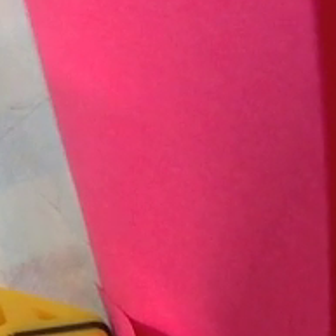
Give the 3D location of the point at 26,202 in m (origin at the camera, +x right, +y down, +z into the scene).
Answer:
(-0.037, 0.009, 0.181)

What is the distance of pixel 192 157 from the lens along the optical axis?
100 millimetres

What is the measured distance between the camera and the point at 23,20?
0.489 ft

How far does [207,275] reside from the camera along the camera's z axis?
104mm

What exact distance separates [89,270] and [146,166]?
0.056m

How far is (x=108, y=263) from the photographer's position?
0.472 ft

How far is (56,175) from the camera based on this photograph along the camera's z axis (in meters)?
0.161

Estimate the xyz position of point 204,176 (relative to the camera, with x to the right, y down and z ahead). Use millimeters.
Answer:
(5, 1, 99)

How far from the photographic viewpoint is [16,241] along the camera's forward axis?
198mm

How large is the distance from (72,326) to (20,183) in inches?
1.80

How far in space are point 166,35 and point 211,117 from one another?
0.014 meters

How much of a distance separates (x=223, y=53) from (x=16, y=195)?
112 millimetres

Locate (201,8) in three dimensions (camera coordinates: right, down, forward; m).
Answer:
(0.004, -0.020, 0.089)

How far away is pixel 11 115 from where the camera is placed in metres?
0.171

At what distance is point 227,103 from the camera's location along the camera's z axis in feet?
0.293

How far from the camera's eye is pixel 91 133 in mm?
133

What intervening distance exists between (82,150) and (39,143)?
27 mm
